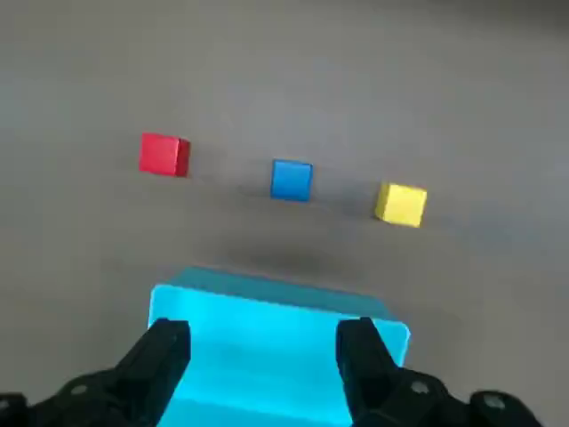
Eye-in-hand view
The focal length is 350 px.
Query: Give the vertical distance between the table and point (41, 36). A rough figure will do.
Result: 0 cm
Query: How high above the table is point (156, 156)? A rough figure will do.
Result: 5 cm
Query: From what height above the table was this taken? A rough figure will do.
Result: 49 cm
